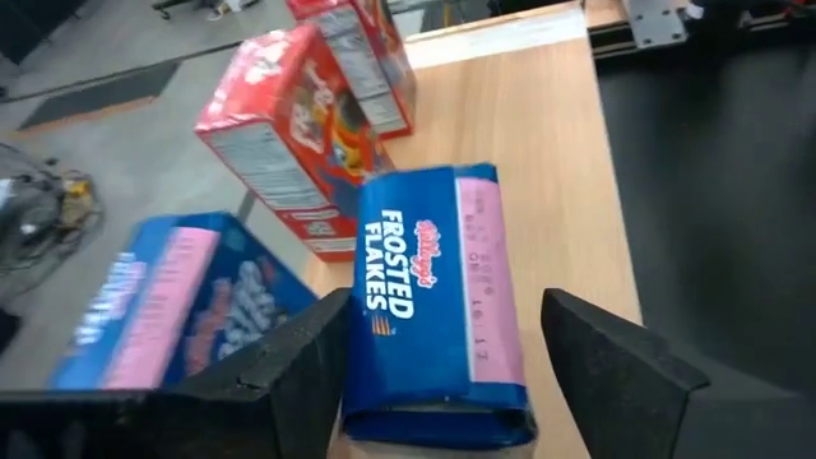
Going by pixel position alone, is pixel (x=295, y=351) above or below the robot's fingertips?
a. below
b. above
a
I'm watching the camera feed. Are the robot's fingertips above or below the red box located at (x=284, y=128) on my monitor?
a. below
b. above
a
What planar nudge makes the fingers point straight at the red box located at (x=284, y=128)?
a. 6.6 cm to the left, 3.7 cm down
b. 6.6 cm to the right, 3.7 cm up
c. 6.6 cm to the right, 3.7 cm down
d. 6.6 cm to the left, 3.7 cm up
d
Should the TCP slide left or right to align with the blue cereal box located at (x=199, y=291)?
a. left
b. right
a
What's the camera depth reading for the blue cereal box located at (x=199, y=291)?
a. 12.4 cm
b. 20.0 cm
a
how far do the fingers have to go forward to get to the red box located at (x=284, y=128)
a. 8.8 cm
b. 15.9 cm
a
